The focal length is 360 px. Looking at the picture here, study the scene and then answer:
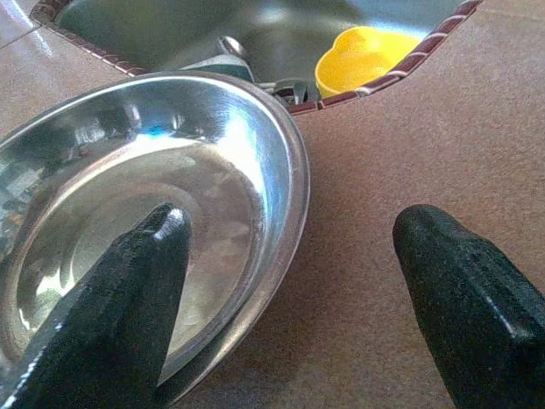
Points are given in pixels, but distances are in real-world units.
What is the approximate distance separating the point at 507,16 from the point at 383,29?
276 mm

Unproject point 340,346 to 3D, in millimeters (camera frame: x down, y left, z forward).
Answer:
(40, -19, 99)

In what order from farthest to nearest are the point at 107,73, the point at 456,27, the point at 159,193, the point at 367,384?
the point at 107,73
the point at 456,27
the point at 159,193
the point at 367,384

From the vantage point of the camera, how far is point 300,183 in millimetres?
107

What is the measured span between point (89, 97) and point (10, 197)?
0.056 metres

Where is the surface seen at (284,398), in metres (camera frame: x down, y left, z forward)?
(0.052, -0.003, 0.094)

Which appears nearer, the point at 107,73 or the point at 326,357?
the point at 326,357

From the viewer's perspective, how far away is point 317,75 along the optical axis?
0.360 meters

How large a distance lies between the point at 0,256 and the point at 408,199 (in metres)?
0.166

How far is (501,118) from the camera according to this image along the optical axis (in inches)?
5.44

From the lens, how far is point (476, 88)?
151mm

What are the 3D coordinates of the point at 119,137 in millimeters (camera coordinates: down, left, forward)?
(-32, 72, 165)

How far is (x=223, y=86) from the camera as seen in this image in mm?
143

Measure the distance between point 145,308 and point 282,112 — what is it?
8.8 centimetres

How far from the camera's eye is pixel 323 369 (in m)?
0.096

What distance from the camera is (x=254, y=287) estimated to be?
8.7cm

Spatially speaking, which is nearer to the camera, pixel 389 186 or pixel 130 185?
pixel 389 186

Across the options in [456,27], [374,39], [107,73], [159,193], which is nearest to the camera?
[159,193]

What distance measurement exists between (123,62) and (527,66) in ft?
0.780

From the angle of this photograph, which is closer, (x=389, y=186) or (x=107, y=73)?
(x=389, y=186)

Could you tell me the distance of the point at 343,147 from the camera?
0.146 meters

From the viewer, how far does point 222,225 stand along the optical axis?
0.446 ft

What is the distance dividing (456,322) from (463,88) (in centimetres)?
12.1
